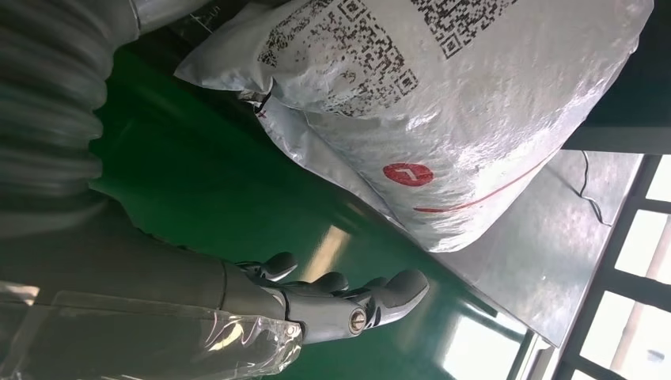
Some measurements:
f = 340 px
Which is farther out, the surface at (197, 20) or the surface at (531, 192)?

surface at (531, 192)

From the camera, how far is the surface at (541, 180)? Measure in millimeters.

402

What's the spatial distance between the surface at (197, 20) and the surface at (541, 180)? Measure in millimeters.

403

